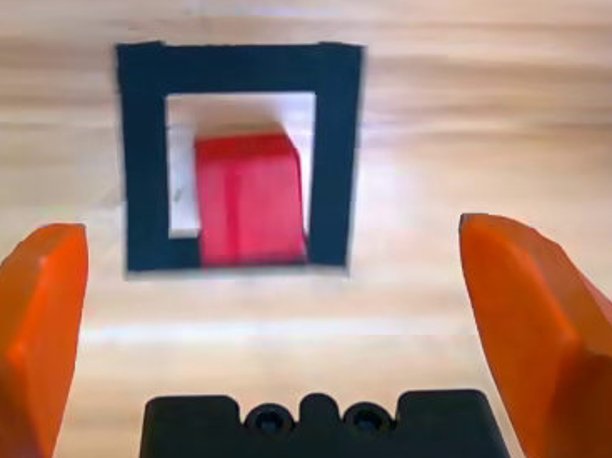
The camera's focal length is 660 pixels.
[request] I need to know which is nearer the camera, pixel (579, 209) or pixel (47, 139).
[reply] pixel (47, 139)
[request] How far away does pixel (292, 355) sit from the point where this was shot? Roughly is fine.
[reply] roughly 32 cm
[request] Depth of pixel (597, 375) from the viewer? Roughly is fine.
[reply] roughly 10 cm
[request] From this vantage point, how far off is pixel (239, 258)? Roughly is fine.
[reply] roughly 30 cm
[request] What's the distance to pixel (254, 65) from the camera position? Roughly is fine.
[reply] roughly 27 cm
[request] Can you tell how far pixel (20, 179) is from the camera? Roughly is fine.
[reply] roughly 27 cm
